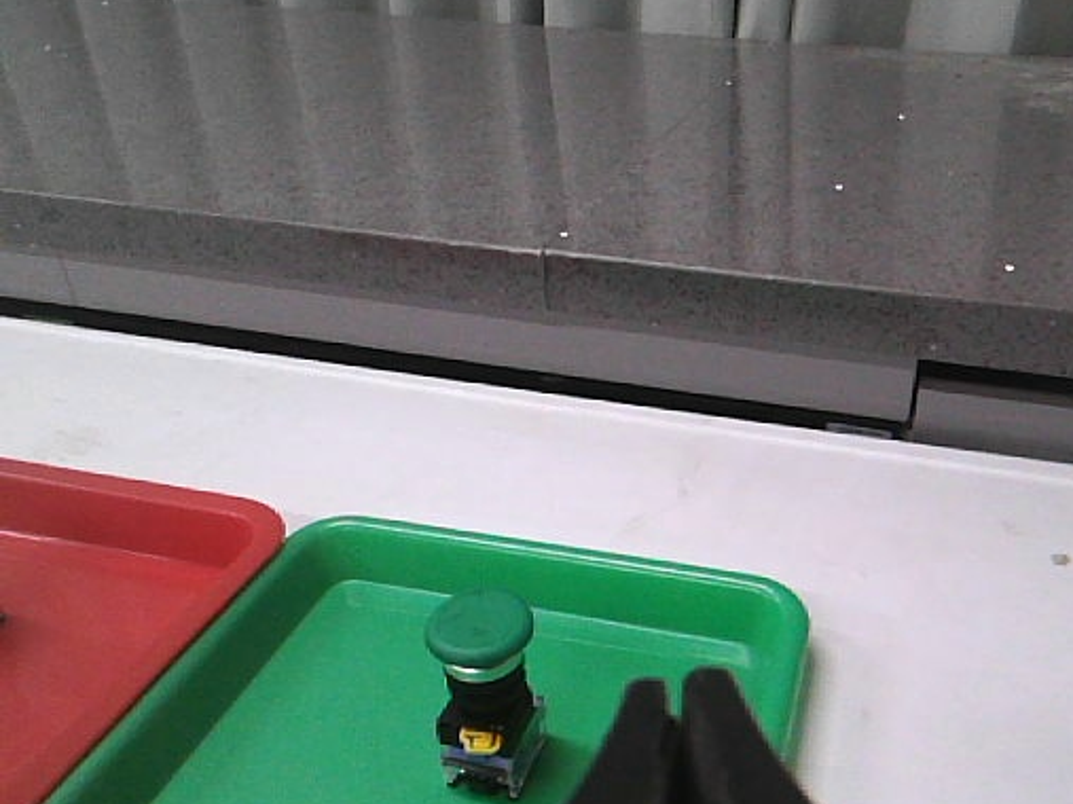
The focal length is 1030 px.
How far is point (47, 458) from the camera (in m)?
0.615
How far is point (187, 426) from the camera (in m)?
0.641
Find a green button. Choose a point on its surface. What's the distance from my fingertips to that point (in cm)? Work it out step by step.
Where the fingertips would meet: at (691, 754), depth ≈ 11.7 cm
Green button: at (477, 631), depth ≈ 37.1 cm
Forward = object depth - fingertip depth = 37.1 - 11.7 = 25.4 cm
Right of the fingertips ≈ -7.5 cm
Down from the fingertips ≈ 2.5 cm
Distance = √(forward² + right² + down²) = √(25.4² + (-7.5)² + 2.5²) = 26.6 cm
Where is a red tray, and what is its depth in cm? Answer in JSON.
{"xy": [119, 568], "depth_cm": 51.6}
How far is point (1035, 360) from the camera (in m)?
0.557
